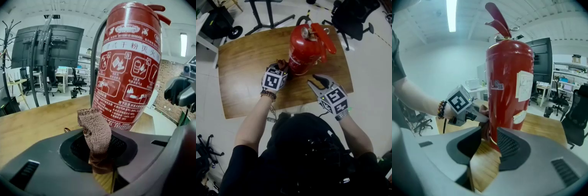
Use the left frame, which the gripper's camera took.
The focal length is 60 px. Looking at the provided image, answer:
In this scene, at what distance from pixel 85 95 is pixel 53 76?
1302mm

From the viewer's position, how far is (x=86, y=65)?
3686 mm

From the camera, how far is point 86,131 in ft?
0.24

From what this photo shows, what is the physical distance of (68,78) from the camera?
277.4 centimetres

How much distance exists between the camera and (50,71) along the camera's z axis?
4.546 feet

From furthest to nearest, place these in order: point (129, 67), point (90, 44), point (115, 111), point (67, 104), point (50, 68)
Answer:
point (90, 44) → point (50, 68) → point (67, 104) → point (115, 111) → point (129, 67)

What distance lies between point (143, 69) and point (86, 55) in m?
3.62

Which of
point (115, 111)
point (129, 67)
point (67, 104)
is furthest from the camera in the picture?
point (67, 104)

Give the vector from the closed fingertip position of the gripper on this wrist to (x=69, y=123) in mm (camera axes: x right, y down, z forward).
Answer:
(-133, 65, 120)

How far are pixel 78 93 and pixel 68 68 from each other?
1514mm

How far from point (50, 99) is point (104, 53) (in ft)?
6.98

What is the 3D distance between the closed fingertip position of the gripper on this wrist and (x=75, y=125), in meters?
0.17

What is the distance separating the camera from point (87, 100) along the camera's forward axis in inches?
17.69

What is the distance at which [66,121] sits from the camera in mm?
239

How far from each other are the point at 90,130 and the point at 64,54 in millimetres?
990

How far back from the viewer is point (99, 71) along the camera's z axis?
9.5 cm

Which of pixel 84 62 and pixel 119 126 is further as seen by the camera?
pixel 84 62

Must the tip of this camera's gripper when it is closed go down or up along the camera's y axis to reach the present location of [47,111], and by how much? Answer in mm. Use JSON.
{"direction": "down", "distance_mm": 25}

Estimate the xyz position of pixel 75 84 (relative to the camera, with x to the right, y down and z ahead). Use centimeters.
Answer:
(-88.9, -51.4, 213.6)

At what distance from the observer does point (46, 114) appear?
23.7cm

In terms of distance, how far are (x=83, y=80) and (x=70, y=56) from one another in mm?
1472

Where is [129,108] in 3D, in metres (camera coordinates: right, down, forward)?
(0.047, 0.017, 0.080)

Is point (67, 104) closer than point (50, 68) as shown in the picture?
Yes

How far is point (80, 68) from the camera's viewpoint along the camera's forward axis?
110.19 inches

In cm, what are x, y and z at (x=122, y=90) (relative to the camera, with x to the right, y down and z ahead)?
(3.3, -1.0, 7.4)

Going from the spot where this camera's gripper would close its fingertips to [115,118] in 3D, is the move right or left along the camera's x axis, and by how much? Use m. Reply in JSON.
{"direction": "right", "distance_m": 0.023}

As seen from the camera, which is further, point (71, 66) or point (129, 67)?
point (71, 66)
